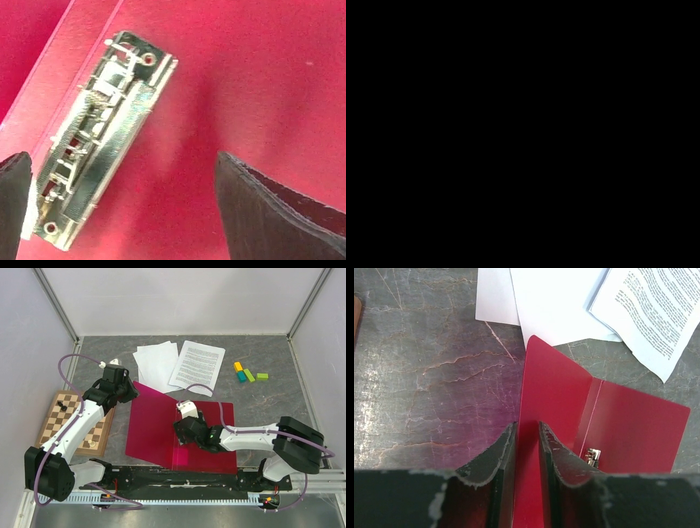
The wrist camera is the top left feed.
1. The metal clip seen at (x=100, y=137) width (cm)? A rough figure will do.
3
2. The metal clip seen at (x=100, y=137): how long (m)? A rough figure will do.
0.10
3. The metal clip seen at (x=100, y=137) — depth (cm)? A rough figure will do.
17
